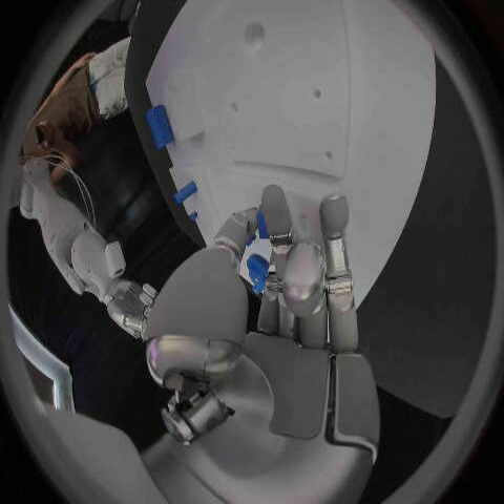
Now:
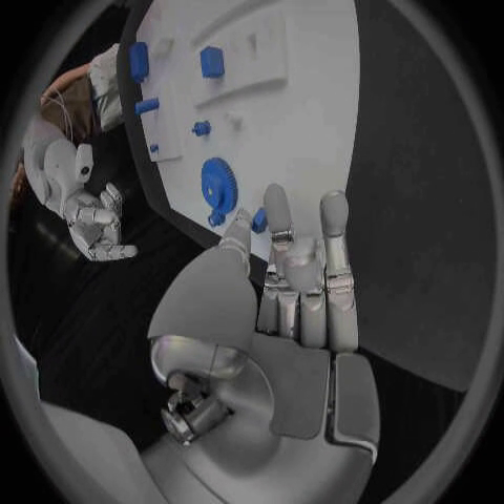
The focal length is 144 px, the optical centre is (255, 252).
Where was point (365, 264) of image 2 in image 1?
[369, 349]
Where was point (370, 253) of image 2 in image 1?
[372, 346]
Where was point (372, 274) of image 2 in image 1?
[373, 354]
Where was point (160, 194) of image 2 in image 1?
[193, 233]
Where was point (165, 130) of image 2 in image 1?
[204, 212]
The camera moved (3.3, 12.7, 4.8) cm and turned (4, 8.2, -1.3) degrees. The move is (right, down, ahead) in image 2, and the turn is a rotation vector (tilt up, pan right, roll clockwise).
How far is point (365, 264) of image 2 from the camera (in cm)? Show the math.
In image 1: (369, 349)
Lens distortion: too large to triangulate
Estimated depth ~ 12.8 cm
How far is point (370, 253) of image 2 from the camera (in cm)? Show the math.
In image 1: (372, 346)
Lens distortion: too large to triangulate
Estimated depth ~ 12.0 cm
